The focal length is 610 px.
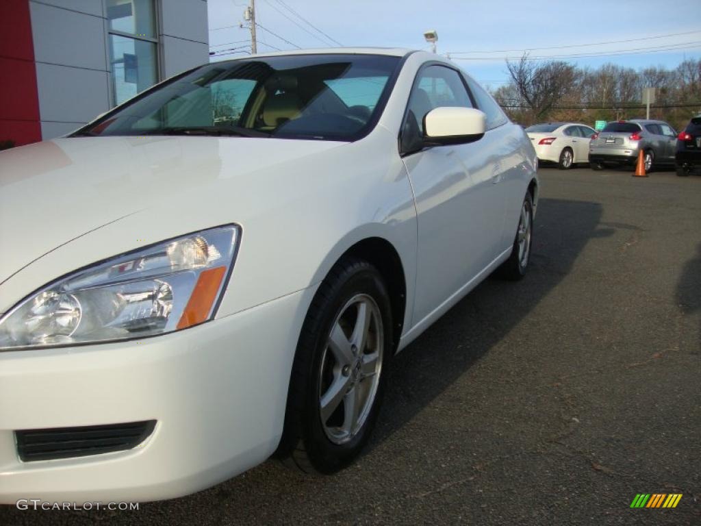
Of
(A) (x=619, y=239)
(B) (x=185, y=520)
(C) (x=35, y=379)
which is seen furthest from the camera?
(A) (x=619, y=239)

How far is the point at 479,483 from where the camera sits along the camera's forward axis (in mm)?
2162

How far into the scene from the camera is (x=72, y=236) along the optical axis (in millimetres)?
1569

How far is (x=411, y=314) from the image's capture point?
262 cm

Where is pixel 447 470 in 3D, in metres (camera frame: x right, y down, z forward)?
(0.35, 0.76, 2.24)

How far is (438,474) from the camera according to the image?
2.22 metres

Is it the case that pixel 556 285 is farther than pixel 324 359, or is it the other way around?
pixel 556 285

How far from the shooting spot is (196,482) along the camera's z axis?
1.61 metres

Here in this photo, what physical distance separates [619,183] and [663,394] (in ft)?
37.7

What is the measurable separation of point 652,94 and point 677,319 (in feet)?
87.7

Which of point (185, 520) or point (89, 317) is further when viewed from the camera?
point (185, 520)

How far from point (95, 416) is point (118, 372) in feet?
0.42

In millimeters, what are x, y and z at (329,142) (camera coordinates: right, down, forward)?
(-79, -453, 2312)

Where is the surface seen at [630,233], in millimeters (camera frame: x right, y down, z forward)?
(3209, -334, 7043)

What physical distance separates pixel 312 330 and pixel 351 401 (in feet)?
1.62

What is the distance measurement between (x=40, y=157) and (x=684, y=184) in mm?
13785

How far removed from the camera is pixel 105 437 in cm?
153

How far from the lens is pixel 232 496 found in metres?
2.08

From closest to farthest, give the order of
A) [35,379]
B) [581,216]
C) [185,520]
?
1. [35,379]
2. [185,520]
3. [581,216]

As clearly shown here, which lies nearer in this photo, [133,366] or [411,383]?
[133,366]

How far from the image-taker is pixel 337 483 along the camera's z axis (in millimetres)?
2156

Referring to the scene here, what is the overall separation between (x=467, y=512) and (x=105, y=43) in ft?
26.2

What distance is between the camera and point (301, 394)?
1858mm
